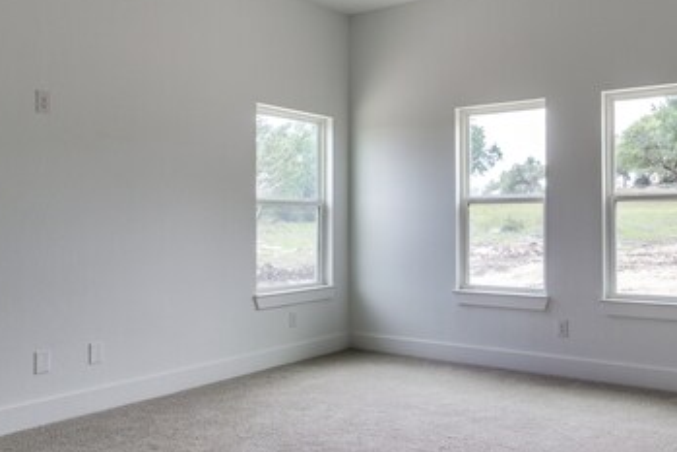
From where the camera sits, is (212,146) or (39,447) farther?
(212,146)

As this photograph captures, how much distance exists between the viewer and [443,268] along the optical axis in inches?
215

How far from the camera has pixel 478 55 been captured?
5203mm

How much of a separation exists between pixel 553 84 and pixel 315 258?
2.37m

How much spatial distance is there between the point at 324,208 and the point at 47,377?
8.28 feet

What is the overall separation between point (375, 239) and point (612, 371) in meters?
2.15

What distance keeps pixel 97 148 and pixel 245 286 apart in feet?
4.80

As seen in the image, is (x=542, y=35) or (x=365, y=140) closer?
(x=542, y=35)

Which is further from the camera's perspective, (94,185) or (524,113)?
(524,113)

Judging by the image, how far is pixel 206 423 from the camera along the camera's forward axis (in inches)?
155

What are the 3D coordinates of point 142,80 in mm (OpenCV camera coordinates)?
(-1222, -923, 4468)

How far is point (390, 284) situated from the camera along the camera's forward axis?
18.9 ft

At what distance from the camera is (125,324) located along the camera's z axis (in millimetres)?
4416

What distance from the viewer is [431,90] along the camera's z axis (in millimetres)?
5479

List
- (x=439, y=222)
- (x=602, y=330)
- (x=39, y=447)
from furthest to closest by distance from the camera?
(x=439, y=222) > (x=602, y=330) > (x=39, y=447)

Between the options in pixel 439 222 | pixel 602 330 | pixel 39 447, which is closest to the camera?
pixel 39 447

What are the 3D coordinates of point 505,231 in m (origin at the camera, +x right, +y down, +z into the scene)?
(1.26, 0.04, 5.19)

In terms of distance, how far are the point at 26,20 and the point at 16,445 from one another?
2.19m

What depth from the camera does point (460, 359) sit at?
5343 mm

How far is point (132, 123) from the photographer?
174 inches

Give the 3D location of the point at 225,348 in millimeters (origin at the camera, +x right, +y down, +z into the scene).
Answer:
(-760, 830, 5001)

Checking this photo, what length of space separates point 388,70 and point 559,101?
155 cm

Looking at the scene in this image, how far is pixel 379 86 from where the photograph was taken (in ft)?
19.0
